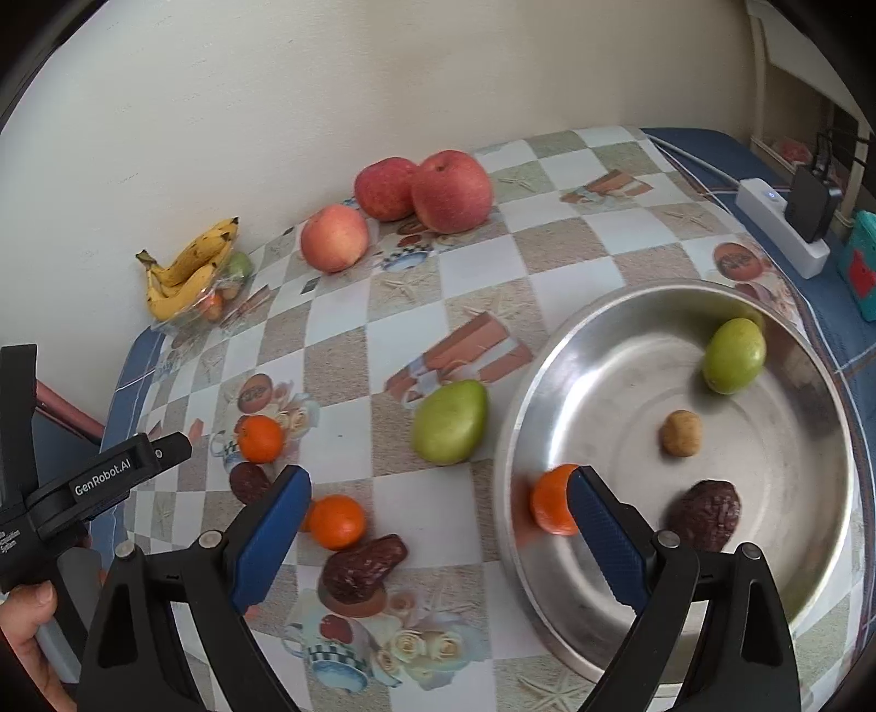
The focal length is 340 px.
Prompt: please estimate depth for the green fruit at (x=451, y=419)
Roughly is fine. Write numbers in words.
Response: seventeen centimetres

Prompt: How wide must the gripper open to fit around the green fruit at (x=451, y=419)? Roughly is fine. Write numbers in words.
Response: four centimetres

Prompt: How distant is the green fruit at (x=451, y=419) from the steel bowl at (x=597, y=394)? Roughly is fine. Write numbers in words.
Response: nine centimetres

Prompt: the tangerine at (x=548, y=507) vs the steel bowl, which is further away
Response: the steel bowl

